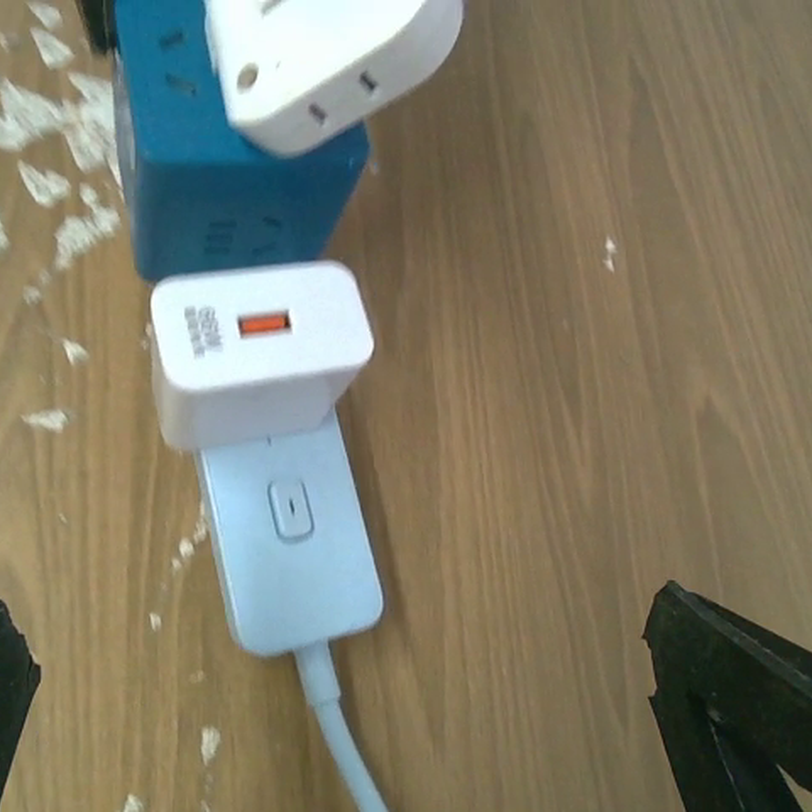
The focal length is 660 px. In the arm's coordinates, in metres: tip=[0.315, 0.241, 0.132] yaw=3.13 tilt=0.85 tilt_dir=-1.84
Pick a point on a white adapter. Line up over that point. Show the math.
White adapter: pixel (305, 68)
Going straight down, the gripper lands at: (243, 646)
Error right in the image: about -0.006 m (as if seen from straight overhead; perspective puts the point's pixel right of the landing spot)
Error up in the image: about 0.111 m
Image right, in the arm's axes = (cos(yaw), sin(yaw)) = (cos(3.13), sin(3.13)) = (-1.000, 0.012)
Image up, in the arm's axes = (-sin(yaw), cos(yaw)) = (-0.012, -1.000)
Move = error right * image right + error up * image up = -0.006 * (-1.000, 0.012) + 0.111 * (-0.012, -1.000) = (0.005, -0.111) m
New position = tip + move = (0.315, 0.241) + (0.005, -0.111) = (0.320, 0.130) m
Length of the move = sqrt(0.005^2 + (-0.111)^2) = 0.111 m
Already lined up (within 0.02 m)? 0.111 >= 0.02, so no
